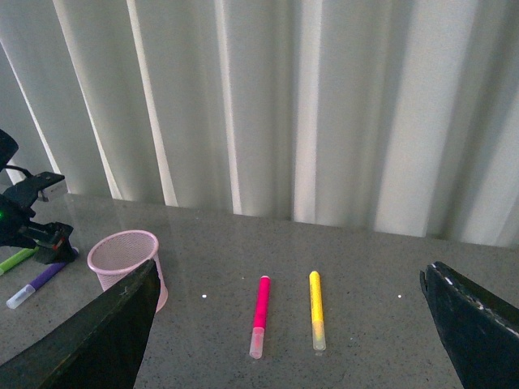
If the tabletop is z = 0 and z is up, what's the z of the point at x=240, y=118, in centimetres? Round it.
21cm
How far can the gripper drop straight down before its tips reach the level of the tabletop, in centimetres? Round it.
30cm
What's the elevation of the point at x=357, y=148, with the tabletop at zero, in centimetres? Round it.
16cm
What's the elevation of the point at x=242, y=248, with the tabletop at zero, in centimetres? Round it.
0cm
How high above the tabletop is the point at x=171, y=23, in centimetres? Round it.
37cm
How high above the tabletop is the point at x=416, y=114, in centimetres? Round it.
23cm
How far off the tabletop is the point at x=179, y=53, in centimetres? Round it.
32cm
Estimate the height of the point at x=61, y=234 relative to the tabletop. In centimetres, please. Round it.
7cm
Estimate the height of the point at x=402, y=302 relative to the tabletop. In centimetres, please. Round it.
0cm
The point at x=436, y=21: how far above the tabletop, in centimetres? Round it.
36cm
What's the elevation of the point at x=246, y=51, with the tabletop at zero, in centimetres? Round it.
32cm
